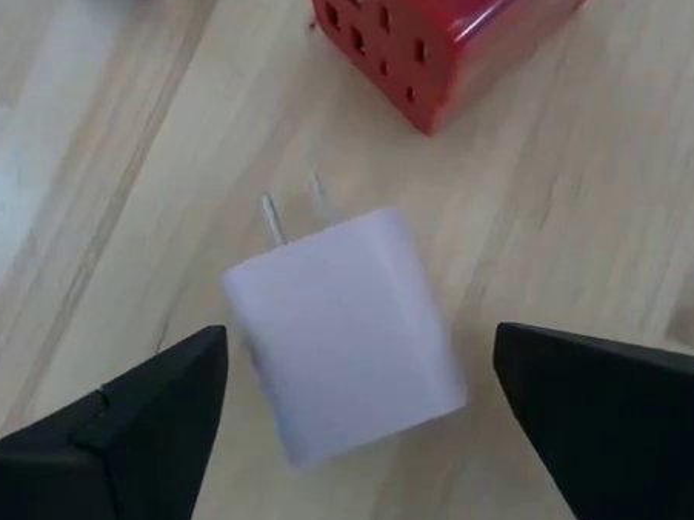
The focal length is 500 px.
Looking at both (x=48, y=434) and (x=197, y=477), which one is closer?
(x=48, y=434)

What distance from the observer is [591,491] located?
7.9 centimetres

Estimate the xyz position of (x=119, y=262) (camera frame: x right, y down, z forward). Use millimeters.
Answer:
(-63, 1, 135)

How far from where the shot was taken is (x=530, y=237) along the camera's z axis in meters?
0.128

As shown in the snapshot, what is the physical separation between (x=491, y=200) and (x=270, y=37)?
0.250 feet

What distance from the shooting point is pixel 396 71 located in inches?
4.62

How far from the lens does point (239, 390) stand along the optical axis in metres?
0.128

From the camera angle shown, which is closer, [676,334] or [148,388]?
[148,388]

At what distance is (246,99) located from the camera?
0.138 m

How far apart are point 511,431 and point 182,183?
0.107m

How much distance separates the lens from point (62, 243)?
137 millimetres

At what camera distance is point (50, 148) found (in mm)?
141

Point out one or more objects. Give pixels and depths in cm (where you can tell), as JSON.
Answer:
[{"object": "counter", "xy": [631, 188], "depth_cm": 12.8}, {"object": "lavender plug block", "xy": [347, 334]}]

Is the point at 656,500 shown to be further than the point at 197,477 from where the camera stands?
No

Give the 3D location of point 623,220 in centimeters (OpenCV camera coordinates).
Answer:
(6.8, -1.0, 12.7)

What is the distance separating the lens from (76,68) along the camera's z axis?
0.144 meters

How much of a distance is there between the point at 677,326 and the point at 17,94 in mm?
191

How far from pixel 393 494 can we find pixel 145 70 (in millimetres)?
134
